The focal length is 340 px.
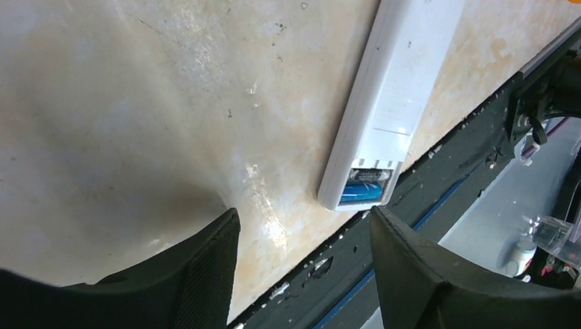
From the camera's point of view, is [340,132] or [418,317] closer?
[418,317]

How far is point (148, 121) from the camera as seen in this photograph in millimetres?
117

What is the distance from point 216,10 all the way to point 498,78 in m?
0.267

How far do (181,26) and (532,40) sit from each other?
1.079 feet

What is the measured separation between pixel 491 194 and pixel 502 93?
0.135m

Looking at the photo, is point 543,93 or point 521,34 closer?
point 521,34

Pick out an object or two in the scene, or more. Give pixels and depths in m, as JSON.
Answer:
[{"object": "blue battery", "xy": [365, 191], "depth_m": 0.192}]

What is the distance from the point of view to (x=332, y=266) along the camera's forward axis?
0.746 feet

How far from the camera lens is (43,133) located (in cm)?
9.9

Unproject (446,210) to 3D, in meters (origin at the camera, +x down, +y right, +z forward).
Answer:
(0.043, 0.146, 0.311)

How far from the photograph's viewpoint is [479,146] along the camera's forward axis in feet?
1.029

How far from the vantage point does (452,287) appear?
0.067m

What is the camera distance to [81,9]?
9.4cm

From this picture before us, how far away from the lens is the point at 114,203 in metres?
0.120

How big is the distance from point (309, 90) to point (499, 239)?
0.485 m

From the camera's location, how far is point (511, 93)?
1.031 ft

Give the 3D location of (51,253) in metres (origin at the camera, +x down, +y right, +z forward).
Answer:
(0.029, -0.077, 0.113)

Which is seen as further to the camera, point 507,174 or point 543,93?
point 507,174
